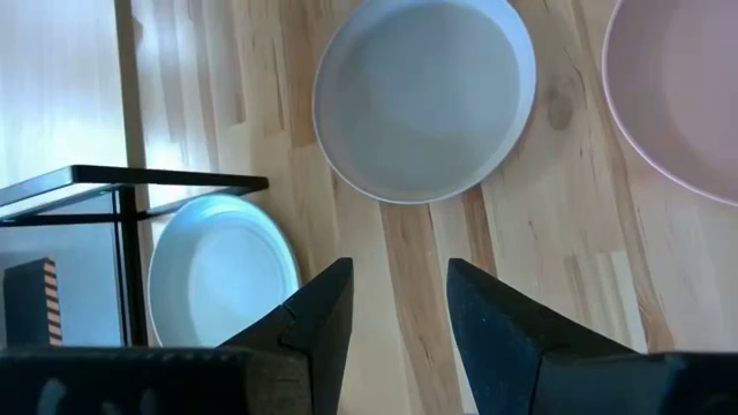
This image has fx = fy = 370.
Question: Taking depth into account, what's the distance between point (x=336, y=342) and point (x=691, y=304)? Give it in meters. No need to be exact.
Answer: 0.27 metres

Question: Please report how much more distance separates the camera from point (x=595, y=59) than from point (x=336, y=342). Give it in meters. No need to be exact.
Answer: 0.19 metres

Question: distance camera point (x=323, y=118)
Give it in meters. No need to be exact.
Answer: 0.35 metres

Question: Distance of point (x=652, y=276) from the lens? Give it in meters. No need to be exact.
Answer: 0.25 metres

Question: What's the distance to point (x=691, y=304) from the camera position? Give it in meters. No need to be exact.
Answer: 0.24 metres

Question: What's the distance to point (x=672, y=96) from the camera position? Give it in meters. No need to be exact.
Answer: 0.25 metres

Question: Tell me the distance between the camera and point (x=570, y=114). Give it in meters. No need to be exact.
Answer: 0.27 metres

